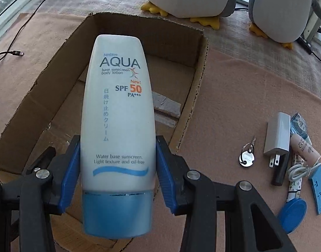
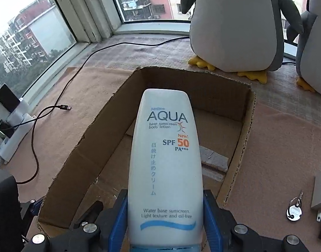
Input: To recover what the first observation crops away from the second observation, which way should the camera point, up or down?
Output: Up
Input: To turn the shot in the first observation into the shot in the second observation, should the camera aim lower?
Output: No
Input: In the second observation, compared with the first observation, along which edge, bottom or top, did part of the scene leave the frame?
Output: Bottom
